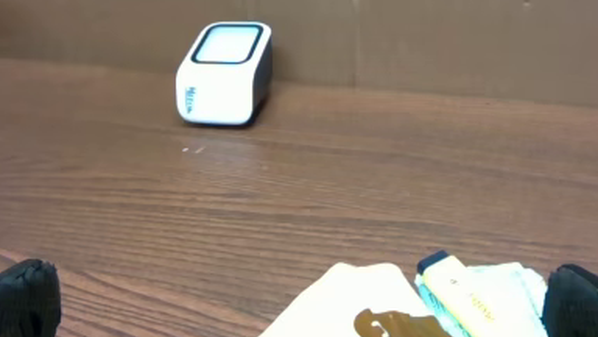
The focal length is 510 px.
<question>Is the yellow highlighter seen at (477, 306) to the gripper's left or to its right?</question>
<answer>right</answer>
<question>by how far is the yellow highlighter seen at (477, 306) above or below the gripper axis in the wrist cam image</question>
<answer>down by 0.148 m</answer>
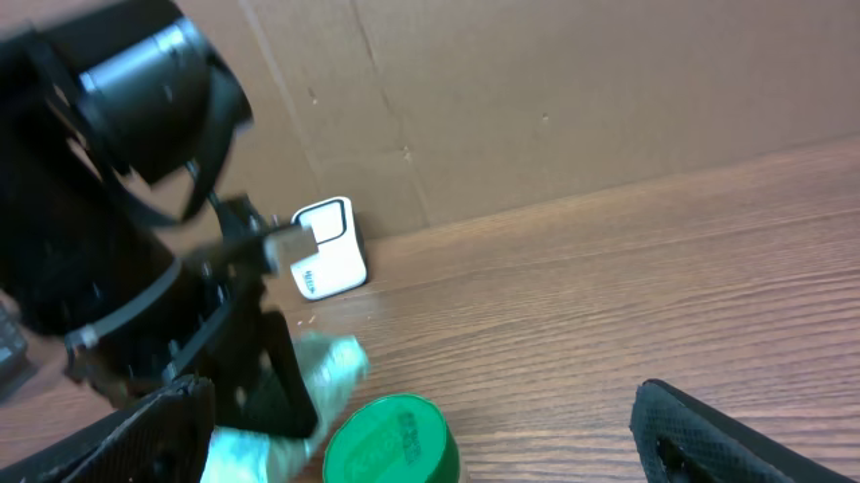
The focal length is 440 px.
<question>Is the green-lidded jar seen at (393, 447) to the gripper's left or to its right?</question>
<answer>left</answer>
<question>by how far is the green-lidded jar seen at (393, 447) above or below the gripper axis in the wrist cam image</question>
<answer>down by 0.115 m</answer>
